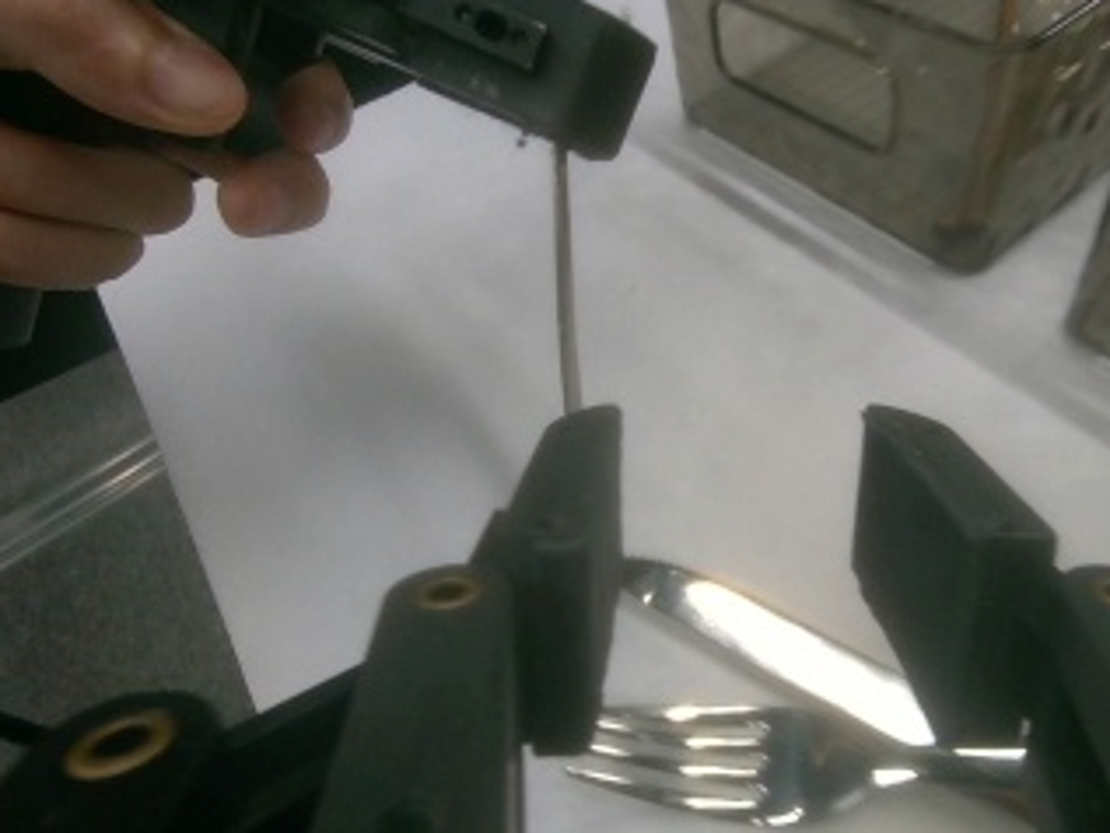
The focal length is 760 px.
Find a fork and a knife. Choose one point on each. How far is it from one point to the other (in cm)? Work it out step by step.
Fork: pixel (768, 768), depth ≈ 16.3 cm
Knife: pixel (845, 680), depth ≈ 17.2 cm
Gap across the image ≈ 2.4 cm
Depth gap = 17.2 − 16.3 = 0.9 cm
Straight-line distance = √(gap across the image² + depth gap²) = √(2.4² + 0.9²) = 2.6 cm
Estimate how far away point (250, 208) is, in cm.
16.1
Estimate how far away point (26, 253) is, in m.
0.151
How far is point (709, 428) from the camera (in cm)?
22.4
